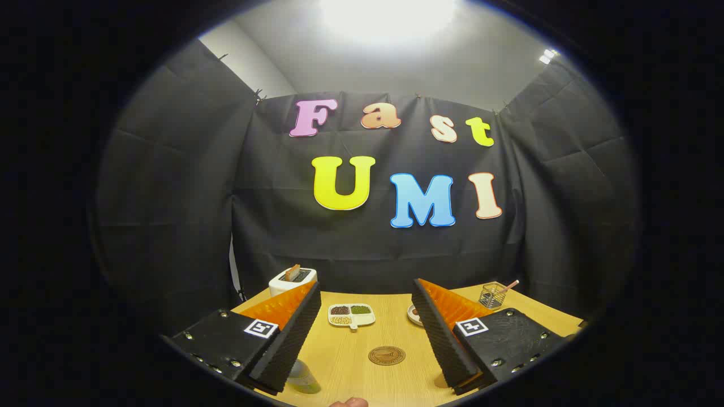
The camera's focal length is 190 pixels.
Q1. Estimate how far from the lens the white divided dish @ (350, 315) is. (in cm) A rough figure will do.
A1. 54 cm.

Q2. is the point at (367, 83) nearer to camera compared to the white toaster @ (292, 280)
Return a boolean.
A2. False

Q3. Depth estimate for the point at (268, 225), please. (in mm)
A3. 818 mm.

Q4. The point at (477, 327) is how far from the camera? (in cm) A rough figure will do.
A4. 6 cm.

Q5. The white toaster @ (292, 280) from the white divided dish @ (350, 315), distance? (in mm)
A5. 244 mm.

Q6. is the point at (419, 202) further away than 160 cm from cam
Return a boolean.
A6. False

